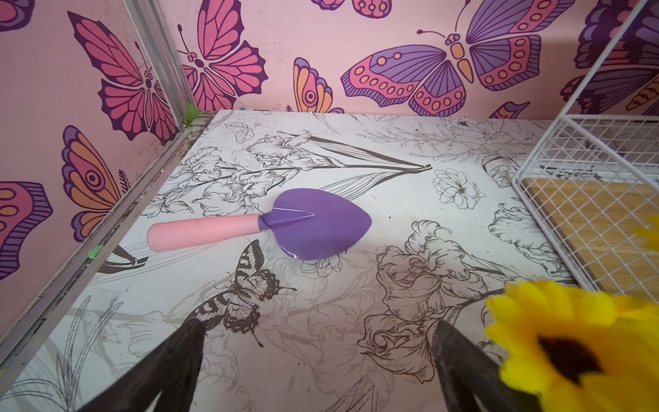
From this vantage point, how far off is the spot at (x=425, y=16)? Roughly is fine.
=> 334 mm.
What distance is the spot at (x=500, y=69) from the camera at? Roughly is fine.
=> 366 mm.
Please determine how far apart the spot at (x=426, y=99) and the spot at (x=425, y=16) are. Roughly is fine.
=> 114 mm.
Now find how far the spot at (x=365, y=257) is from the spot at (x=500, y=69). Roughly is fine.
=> 379 mm.
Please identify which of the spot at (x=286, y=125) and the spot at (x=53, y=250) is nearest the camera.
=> The spot at (x=53, y=250).
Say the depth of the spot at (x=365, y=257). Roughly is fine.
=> 216 mm.
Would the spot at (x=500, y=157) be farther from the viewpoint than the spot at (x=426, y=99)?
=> No.
